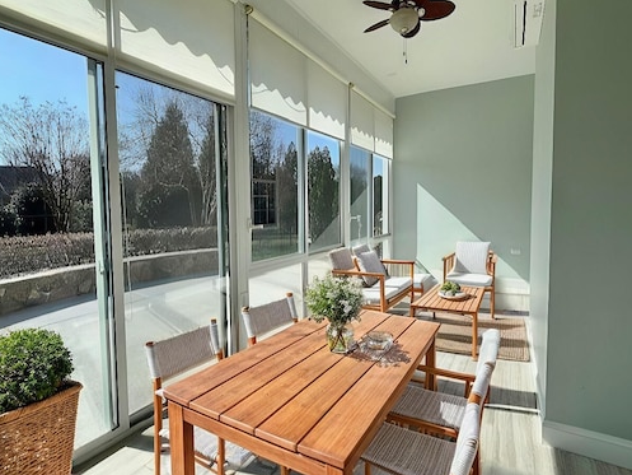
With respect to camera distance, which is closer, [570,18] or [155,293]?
[570,18]

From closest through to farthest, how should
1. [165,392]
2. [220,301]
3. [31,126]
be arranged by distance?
[165,392], [31,126], [220,301]

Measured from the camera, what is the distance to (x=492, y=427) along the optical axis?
2.25 meters

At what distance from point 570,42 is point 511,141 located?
3.60 m

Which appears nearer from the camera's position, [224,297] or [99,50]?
[99,50]

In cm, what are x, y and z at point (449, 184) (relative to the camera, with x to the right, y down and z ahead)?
(213, -86, 560)

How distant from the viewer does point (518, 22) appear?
8.78 ft

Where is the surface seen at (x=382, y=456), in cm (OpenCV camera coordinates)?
(25, 82, 138)

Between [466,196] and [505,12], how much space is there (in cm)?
272

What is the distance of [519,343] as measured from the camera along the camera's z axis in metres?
3.58

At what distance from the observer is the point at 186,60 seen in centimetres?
230

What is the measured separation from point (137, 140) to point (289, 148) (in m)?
1.60

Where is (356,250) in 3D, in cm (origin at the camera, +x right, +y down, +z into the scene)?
(51, 15, 441)

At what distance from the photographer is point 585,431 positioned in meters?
1.98

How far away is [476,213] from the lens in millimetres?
5432

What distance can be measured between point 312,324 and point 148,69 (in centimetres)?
180

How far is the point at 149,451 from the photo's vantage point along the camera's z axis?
2032mm

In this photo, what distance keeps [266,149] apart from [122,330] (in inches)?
72.4

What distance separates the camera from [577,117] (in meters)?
1.87

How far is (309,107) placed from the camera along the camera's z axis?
3.68 m

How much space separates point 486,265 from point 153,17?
458 cm

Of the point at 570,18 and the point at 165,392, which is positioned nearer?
the point at 165,392

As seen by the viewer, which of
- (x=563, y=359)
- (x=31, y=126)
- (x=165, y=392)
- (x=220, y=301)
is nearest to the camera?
(x=165, y=392)
